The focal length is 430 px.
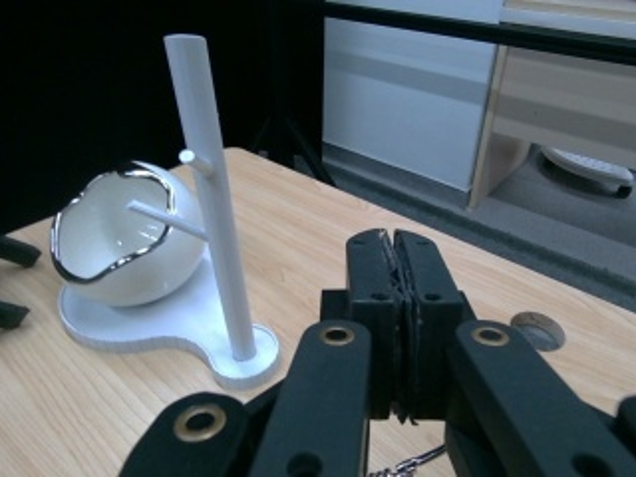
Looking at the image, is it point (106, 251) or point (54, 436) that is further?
point (106, 251)

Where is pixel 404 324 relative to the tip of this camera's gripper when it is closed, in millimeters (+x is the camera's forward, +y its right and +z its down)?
(-27, 0, 11)

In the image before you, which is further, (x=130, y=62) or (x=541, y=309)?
(x=130, y=62)

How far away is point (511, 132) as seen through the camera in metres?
1.455

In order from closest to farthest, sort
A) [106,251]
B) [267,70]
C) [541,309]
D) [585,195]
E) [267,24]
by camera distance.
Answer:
1. [541,309]
2. [106,251]
3. [267,24]
4. [267,70]
5. [585,195]

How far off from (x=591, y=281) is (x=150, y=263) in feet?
4.612

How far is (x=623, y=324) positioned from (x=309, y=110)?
153.9 cm

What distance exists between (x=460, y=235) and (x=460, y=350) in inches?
61.64

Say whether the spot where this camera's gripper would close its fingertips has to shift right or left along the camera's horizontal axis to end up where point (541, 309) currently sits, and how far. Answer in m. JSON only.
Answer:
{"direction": "right", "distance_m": 0.207}

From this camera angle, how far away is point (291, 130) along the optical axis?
172.8 cm

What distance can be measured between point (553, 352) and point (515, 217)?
1.390 m

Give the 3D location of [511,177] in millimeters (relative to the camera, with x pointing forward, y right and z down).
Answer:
(1880, 873, -273)

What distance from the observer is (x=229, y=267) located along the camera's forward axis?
0.301m

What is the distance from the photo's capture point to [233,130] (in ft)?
6.640

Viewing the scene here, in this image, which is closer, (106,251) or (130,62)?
(106,251)

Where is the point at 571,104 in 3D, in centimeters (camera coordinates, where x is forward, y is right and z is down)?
(128.7, 79.2, -41.9)

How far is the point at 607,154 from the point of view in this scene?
4.216 ft

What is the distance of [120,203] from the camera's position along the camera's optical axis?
0.442 meters

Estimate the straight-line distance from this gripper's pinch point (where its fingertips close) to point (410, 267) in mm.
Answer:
19

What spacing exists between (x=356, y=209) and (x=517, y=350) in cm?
51.4

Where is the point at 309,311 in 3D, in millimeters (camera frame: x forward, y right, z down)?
(426, -8, 71)

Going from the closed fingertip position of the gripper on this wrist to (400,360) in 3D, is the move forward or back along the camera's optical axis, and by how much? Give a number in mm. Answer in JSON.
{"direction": "back", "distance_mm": 27}

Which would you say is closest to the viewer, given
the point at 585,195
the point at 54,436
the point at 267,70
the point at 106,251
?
the point at 54,436

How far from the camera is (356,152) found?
1.951m

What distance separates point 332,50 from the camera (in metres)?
1.778

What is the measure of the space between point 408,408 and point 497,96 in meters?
1.561

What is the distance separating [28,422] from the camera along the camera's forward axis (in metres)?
0.340
